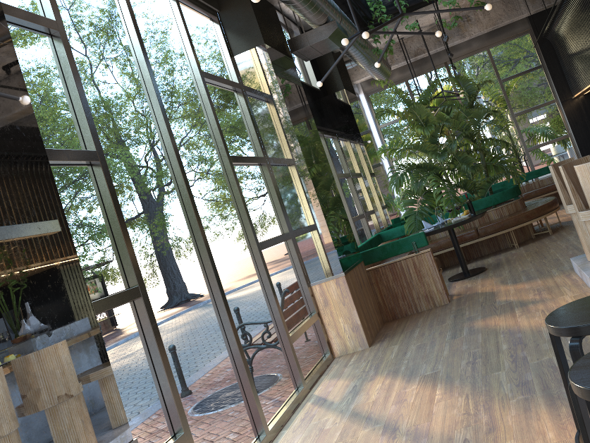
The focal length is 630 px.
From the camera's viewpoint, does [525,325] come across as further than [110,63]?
Yes

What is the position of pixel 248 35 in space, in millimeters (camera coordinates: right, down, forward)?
(-493, -1943, 6433)

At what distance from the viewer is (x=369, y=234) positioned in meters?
10.2

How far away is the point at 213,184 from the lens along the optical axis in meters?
5.19

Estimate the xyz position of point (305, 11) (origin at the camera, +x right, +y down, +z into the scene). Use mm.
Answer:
(106, -2241, 6520)

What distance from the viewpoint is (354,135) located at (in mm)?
10230

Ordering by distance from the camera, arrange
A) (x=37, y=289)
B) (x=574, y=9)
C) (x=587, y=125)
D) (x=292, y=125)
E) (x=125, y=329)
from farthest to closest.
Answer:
(x=587, y=125)
(x=574, y=9)
(x=292, y=125)
(x=125, y=329)
(x=37, y=289)

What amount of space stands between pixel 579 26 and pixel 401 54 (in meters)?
4.00

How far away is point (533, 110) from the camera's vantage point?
1332 cm

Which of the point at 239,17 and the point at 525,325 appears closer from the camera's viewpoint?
the point at 525,325

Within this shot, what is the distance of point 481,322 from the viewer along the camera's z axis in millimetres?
5736

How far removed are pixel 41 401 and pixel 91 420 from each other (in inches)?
10.2

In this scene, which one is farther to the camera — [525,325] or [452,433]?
[525,325]

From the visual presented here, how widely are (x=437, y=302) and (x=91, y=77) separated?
15.3 feet

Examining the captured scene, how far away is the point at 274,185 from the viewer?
6.45m

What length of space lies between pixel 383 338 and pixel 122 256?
359 centimetres

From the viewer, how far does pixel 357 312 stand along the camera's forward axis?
250 inches

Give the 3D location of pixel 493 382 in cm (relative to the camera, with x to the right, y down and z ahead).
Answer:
(129, 103, 410)

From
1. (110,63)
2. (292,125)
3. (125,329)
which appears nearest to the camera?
(125,329)

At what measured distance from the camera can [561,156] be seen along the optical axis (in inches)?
522

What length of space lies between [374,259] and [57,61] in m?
4.53

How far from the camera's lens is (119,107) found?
4.17 meters

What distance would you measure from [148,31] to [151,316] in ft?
7.96
